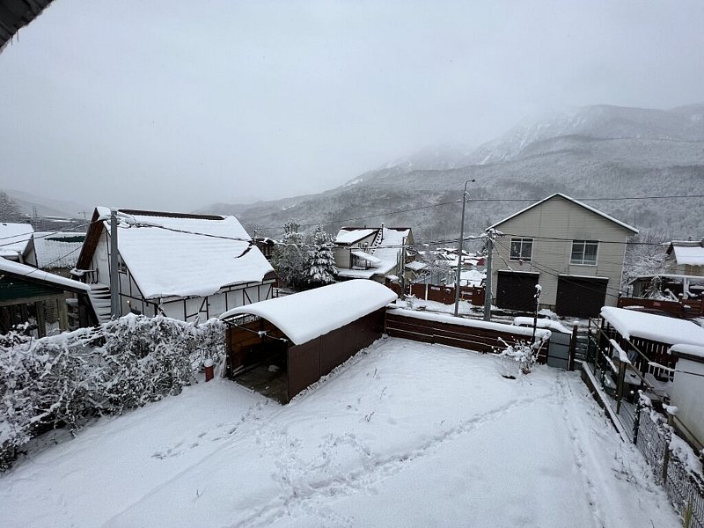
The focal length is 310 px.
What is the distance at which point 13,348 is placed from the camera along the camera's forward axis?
238 inches

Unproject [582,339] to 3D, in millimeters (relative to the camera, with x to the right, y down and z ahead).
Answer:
(8502, 2780, 11484)

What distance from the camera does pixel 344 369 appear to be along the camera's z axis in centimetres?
1101

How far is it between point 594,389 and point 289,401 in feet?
29.5

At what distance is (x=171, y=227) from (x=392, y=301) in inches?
621

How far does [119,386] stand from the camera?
25.2ft

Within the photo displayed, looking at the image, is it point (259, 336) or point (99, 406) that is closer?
point (99, 406)

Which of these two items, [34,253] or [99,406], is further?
[34,253]

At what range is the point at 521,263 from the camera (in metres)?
24.0

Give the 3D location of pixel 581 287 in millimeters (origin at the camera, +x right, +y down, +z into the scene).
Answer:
(16813, 1710, 22797)

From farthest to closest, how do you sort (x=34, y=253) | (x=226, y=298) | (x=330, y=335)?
1. (x=34, y=253)
2. (x=226, y=298)
3. (x=330, y=335)

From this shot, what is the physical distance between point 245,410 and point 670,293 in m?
34.8

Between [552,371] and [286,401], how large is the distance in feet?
30.4

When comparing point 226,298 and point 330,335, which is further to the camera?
point 226,298

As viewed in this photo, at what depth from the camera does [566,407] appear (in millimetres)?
8484

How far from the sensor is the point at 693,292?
91.2 ft

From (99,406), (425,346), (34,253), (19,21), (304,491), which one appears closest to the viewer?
(19,21)

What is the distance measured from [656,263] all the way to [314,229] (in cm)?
4143

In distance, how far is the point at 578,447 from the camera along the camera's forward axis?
6672 mm

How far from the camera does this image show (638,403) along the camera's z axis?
21.9ft

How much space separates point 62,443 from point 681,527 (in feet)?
37.7

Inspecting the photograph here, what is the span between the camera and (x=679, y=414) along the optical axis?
26.0 ft

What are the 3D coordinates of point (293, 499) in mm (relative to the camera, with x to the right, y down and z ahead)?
(-966, 3887, 5133)
